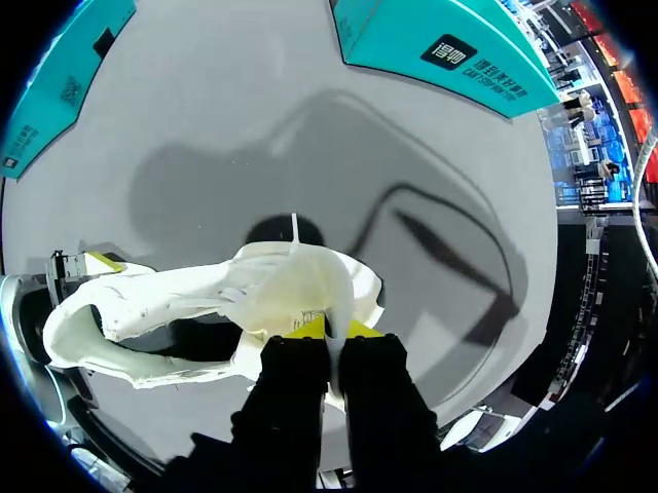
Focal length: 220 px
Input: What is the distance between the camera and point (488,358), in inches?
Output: 11.0 in
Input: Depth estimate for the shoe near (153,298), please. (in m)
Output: 0.136 m
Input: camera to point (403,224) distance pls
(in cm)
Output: 21.8 cm
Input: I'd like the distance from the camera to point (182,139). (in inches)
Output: 6.3 in
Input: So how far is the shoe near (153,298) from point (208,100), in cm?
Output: 19.6 cm
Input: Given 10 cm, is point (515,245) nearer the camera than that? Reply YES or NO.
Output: NO
